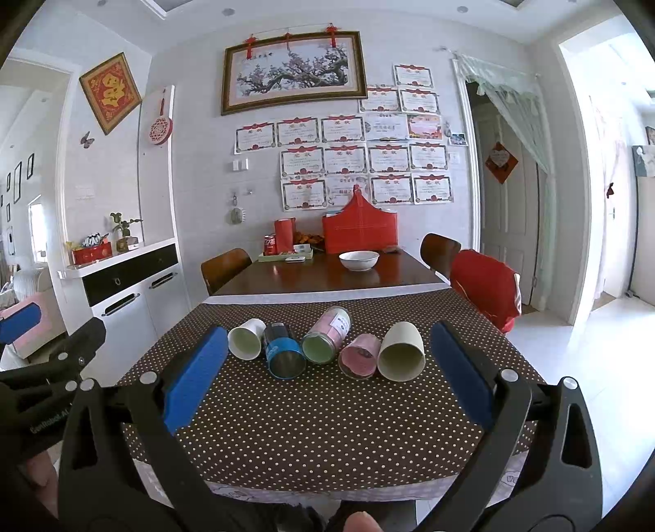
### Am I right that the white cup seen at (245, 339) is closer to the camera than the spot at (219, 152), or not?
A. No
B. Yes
B

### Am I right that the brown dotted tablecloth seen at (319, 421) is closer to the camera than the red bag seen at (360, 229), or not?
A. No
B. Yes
B

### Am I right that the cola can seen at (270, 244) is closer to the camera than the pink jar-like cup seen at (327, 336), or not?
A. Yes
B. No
B

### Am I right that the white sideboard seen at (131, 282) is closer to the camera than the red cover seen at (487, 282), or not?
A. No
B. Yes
A

